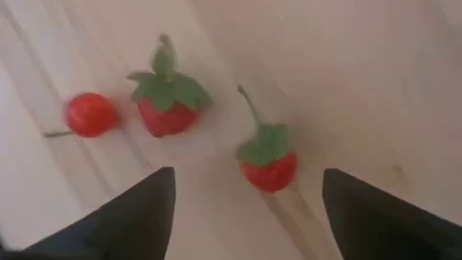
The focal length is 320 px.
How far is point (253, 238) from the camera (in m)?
0.170
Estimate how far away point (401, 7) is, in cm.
14.2
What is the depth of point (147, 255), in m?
0.075
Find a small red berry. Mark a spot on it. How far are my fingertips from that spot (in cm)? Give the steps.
Where the fingertips would meet: at (257, 183), depth ≈ 10.9 cm
Small red berry: at (90, 114), depth ≈ 16.3 cm
Forward = object depth - fingertip depth = 16.3 - 10.9 = 5.4 cm
Right of the fingertips ≈ -8.0 cm
Down from the fingertips ≈ -2.6 cm
Total distance = sqrt(forward^2 + right^2 + down^2) = sqrt(5.4^2 + (-8.0)^2 + (-2.6)^2) = 10.0 cm
